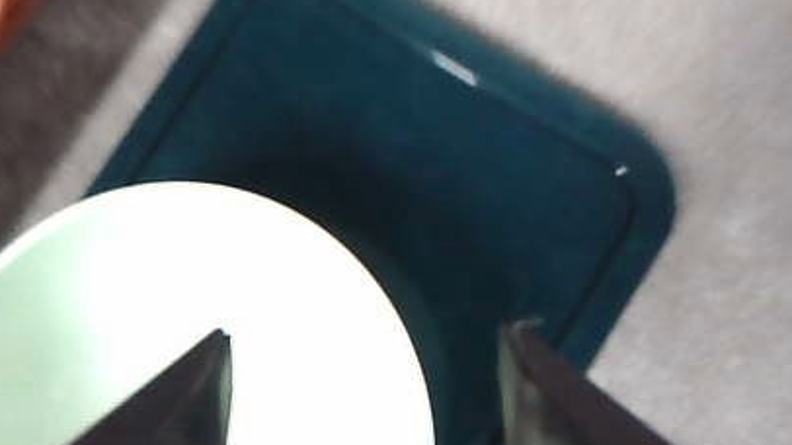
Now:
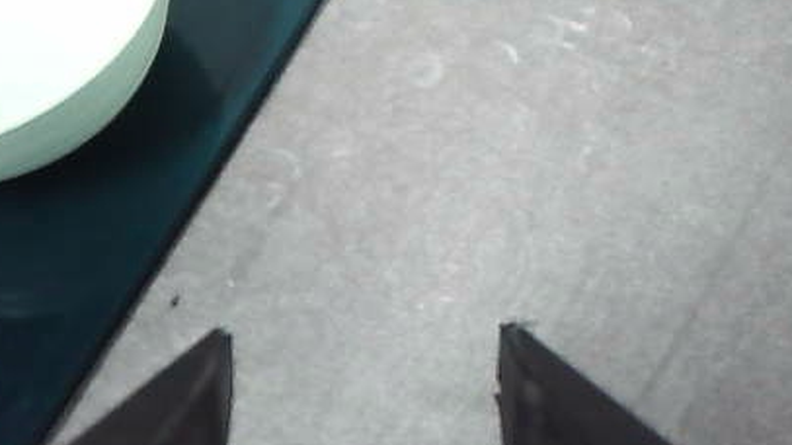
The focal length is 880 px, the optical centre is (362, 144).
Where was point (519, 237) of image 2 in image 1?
out of view
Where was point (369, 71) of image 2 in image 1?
out of view
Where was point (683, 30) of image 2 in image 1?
out of view
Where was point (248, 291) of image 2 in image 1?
out of view
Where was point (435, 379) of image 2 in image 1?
out of view
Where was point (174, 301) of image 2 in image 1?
out of view
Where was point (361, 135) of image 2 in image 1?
out of view
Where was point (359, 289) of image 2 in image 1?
out of view
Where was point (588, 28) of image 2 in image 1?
out of view
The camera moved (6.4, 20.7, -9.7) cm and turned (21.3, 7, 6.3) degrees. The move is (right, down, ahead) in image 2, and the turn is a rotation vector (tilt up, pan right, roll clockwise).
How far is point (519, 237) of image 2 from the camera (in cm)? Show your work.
Same point in image 1: out of view, so can't triangulate
Depth ≈ 28.0 cm
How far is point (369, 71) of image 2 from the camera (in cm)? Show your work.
Same point in image 1: out of view, so can't triangulate
Depth ≈ 31.4 cm
